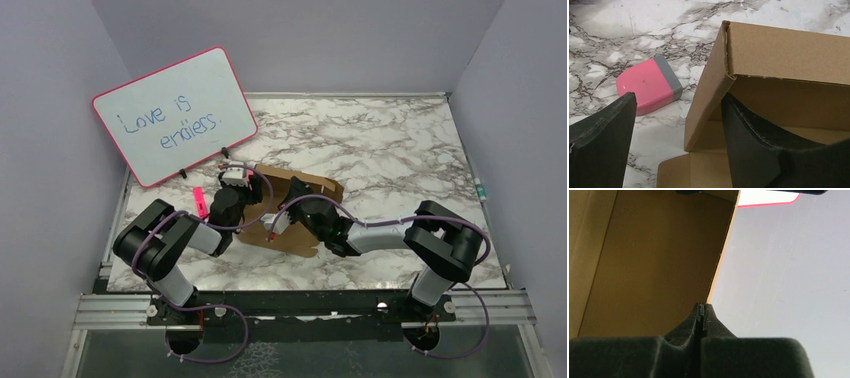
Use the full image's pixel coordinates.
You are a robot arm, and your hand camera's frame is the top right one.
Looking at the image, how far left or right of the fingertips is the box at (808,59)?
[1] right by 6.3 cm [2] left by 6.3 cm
[1]
